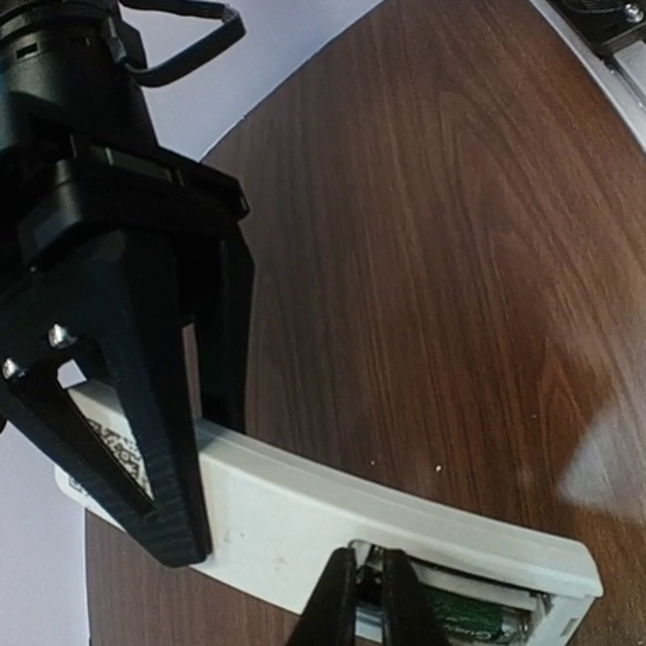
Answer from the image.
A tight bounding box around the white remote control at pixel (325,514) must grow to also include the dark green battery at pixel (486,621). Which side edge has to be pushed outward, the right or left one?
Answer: right
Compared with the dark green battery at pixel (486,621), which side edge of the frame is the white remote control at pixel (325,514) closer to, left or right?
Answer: left
